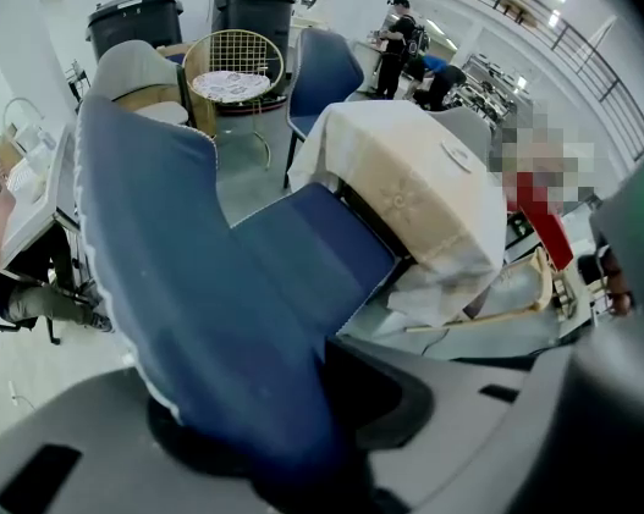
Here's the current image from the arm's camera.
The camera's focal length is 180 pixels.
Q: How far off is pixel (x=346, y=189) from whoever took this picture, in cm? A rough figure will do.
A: 59 centimetres
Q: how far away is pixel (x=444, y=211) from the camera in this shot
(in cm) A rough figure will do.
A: 39 centimetres
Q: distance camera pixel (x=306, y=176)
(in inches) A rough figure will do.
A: 25 inches
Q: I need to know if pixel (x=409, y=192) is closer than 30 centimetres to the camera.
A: no
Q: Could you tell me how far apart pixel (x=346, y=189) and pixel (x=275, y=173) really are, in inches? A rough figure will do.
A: 30 inches
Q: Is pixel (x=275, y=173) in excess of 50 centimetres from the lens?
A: yes
